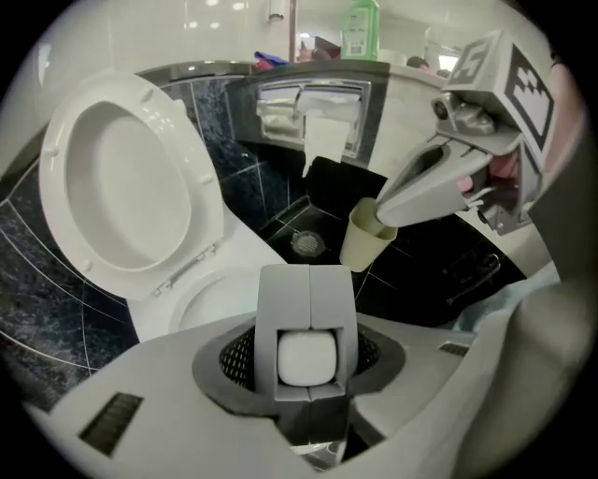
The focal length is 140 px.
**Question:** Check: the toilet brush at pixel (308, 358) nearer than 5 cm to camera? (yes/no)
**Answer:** no

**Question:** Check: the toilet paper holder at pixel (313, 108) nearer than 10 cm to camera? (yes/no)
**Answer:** no

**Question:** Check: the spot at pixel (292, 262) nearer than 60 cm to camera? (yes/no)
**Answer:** no

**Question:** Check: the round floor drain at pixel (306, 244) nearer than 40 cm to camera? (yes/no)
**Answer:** no

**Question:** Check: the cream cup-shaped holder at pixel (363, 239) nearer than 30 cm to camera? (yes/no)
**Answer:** no

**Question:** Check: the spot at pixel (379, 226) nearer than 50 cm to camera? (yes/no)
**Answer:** no

